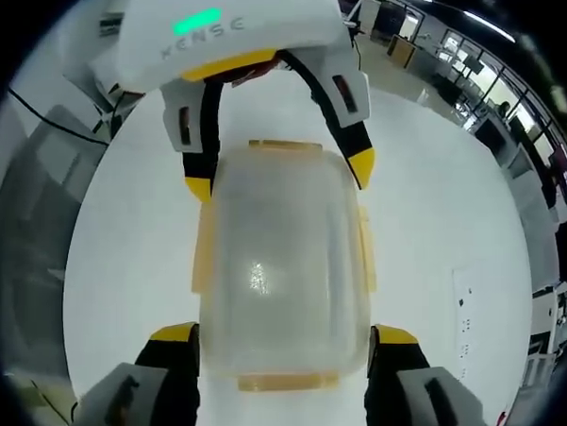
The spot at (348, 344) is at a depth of 0.100m.
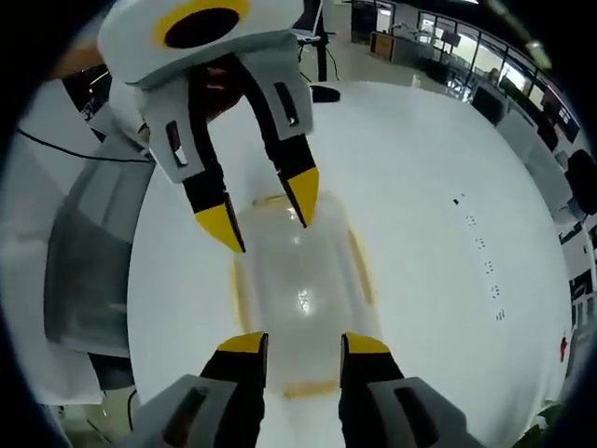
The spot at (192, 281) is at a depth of 0.238m.
